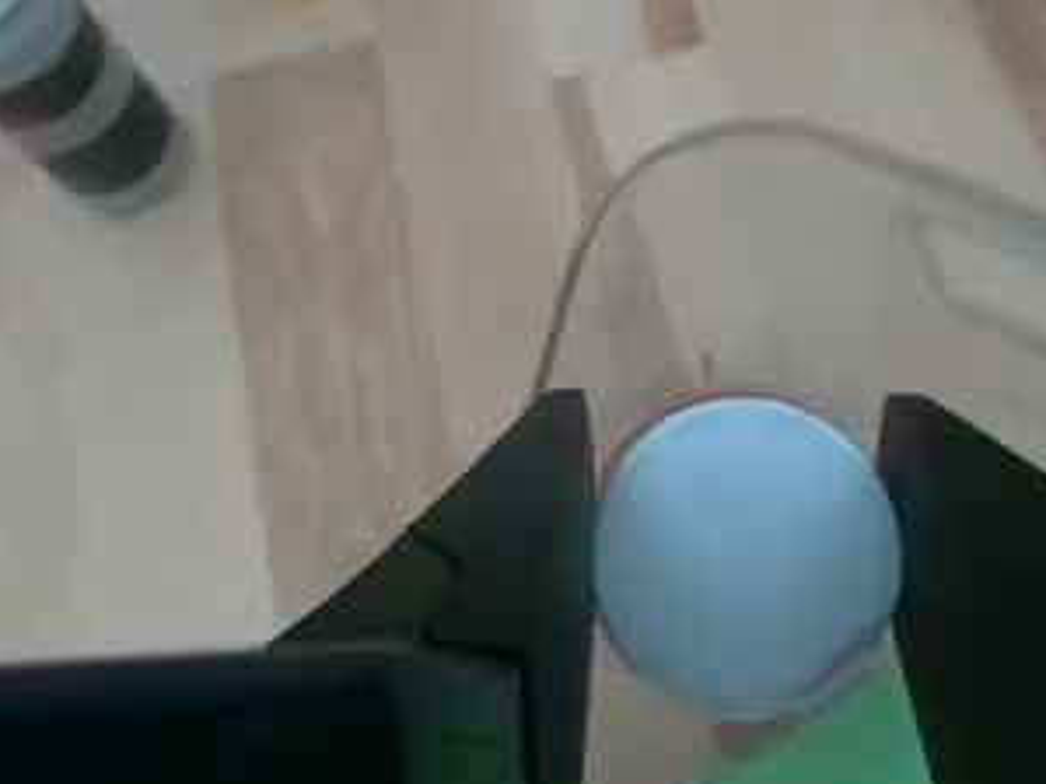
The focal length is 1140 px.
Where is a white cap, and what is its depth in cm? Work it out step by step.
Pixel: (638, 575)
Edge pixels: (748, 397), (748, 722)
Size in pixels = 722 - 397 = 325 px
Real size: about 2.7 cm
Depth = focal length * real size / size in pixels = 1140 * 2.7 / 325 = 9.5 cm
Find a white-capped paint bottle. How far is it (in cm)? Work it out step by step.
Pixel: (743, 558)
Edge pixels: (748, 397), (748, 722)
Size in pixels = 722 - 397 = 325 px
Real size: about 2.7 cm
Depth = focal length * real size / size in pixels = 1140 * 2.7 / 325 = 9.5 cm
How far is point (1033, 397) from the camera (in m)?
0.274
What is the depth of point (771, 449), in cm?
10.0
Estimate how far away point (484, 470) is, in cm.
8.5
